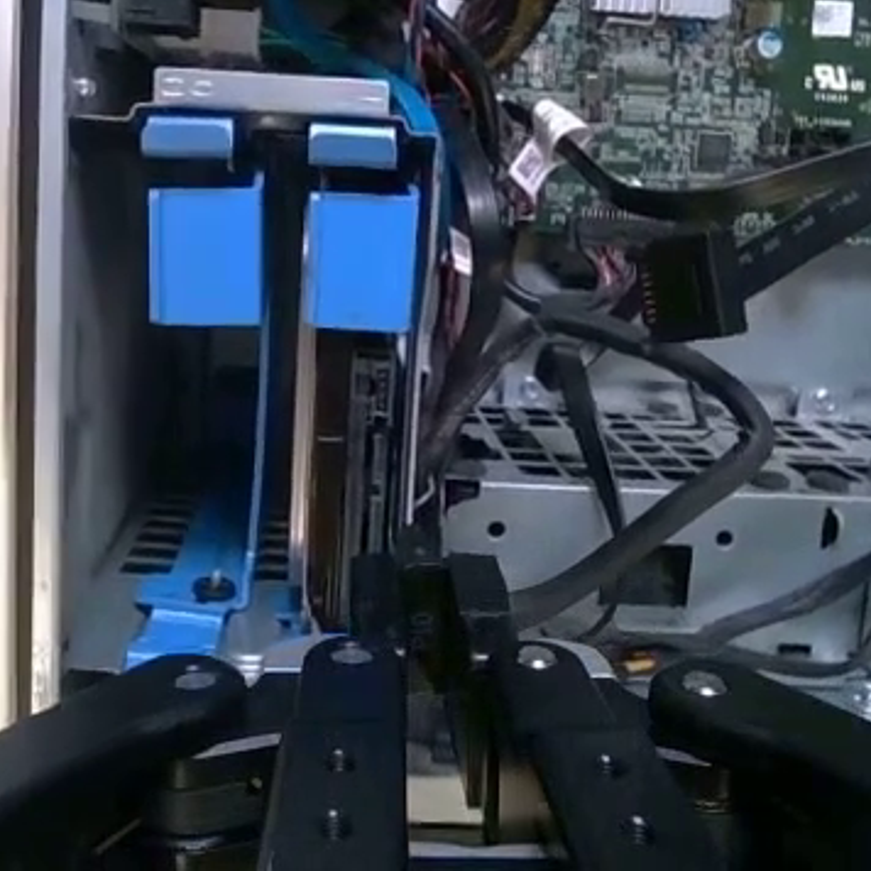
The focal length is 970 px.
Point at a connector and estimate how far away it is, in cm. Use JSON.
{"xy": [688, 270], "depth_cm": 12.5}
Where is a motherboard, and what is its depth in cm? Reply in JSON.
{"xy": [823, 57], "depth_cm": 31.5}
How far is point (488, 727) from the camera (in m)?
0.111
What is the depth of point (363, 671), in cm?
11.1
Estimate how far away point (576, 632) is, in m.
0.244
